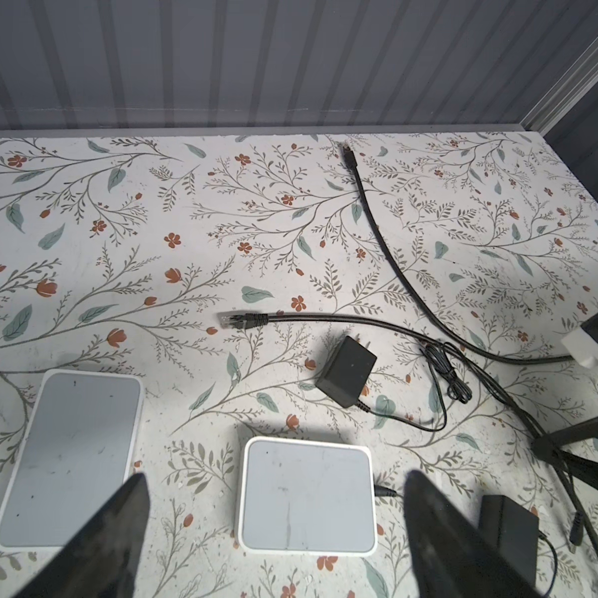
Is pulling the larger switch at (x=77, y=456) to the left in the photo a way to move it away from the smaller switch at (x=308, y=495)?
yes
If the larger switch at (x=77, y=456) and the smaller switch at (x=308, y=495) got mixed up and traded places, where would the larger switch at (x=77, y=456) sit relative to the smaller switch at (x=308, y=495) afterward, left or right?
right
